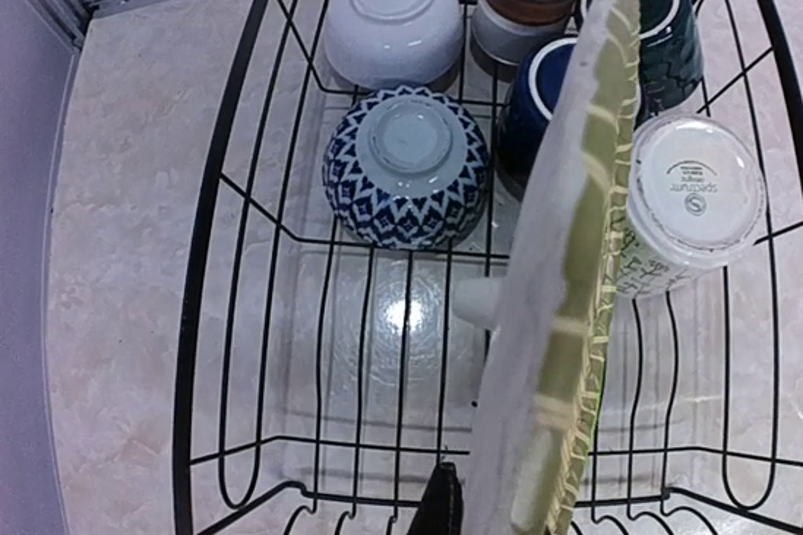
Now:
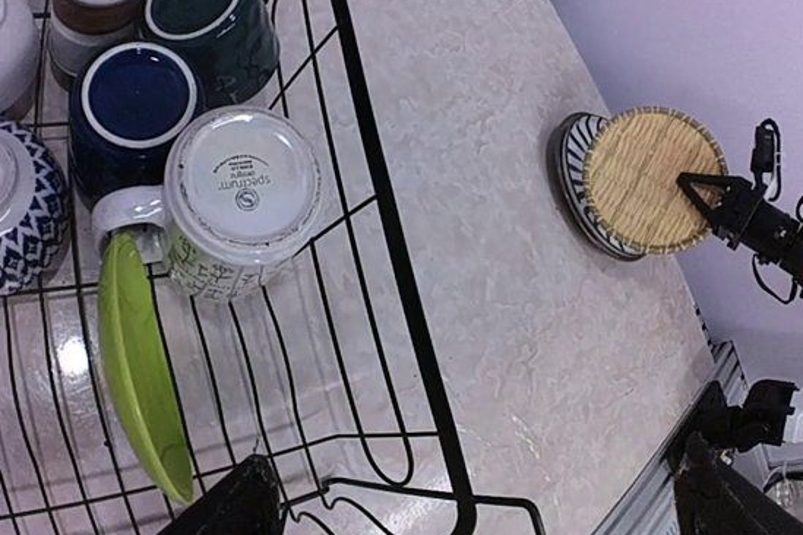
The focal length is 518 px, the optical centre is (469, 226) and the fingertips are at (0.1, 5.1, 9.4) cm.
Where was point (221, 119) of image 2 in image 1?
[676, 123]
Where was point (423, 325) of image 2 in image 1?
out of view
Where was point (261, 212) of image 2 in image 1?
[706, 219]
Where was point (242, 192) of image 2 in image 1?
[691, 196]
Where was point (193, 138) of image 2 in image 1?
[651, 137]
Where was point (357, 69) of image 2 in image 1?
[794, 94]
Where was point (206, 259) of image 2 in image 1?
[646, 254]
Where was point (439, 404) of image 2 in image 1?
out of view
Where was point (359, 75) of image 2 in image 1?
[796, 100]
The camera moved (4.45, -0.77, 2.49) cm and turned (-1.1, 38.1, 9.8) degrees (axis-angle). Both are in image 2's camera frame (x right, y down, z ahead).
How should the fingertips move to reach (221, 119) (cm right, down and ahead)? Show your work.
In image 1: (676, 123)
Lens distortion: too large to triangulate
Depth by eye ≈ 23.4 cm
Right of the camera ≈ -12.4 cm
Down from the camera ≈ -5.4 cm
From the fingertips = (right, down, depth) - fingertips = (-12.4, -5.4, 23.4) - (0.1, 5.1, 9.4) = (-12.5, -10.5, 14.0) cm
Would closing now pinch that exact spot? no
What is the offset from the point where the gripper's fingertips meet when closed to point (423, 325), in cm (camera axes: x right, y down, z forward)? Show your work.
In image 1: out of view, so can't triangulate
Depth by eye ≈ 26.3 cm
Right of the camera = (x - centre x) × depth / focal length = (423 - 469) × 26.3 / 518 = -2.3 cm
Down from the camera = (y - centre y) × depth / focal length = (325 - 226) × 26.3 / 518 = 5.0 cm
From the fingertips = (right, down, depth) - fingertips = (-2.3, 5.0, 26.3) - (0.1, 5.1, 9.4) = (-2.4, -0.1, 16.9) cm
Would closing now pinch that exact spot? no
